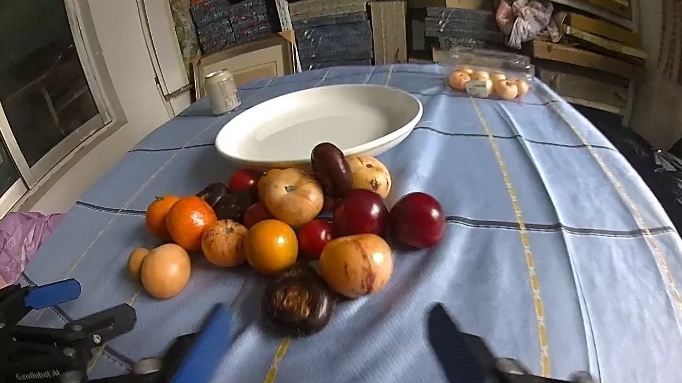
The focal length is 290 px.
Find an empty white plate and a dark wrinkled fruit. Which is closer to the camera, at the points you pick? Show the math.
Empty white plate: pixel (323, 123), depth ≈ 38.5 cm
Dark wrinkled fruit: pixel (298, 302), depth ≈ 16.4 cm
Compare the depths: 16.4 < 38.5
Closer to the camera: dark wrinkled fruit
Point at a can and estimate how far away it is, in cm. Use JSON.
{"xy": [223, 90], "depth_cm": 51.9}
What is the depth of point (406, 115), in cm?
32.9
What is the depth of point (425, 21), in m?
1.048
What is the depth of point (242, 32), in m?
1.337
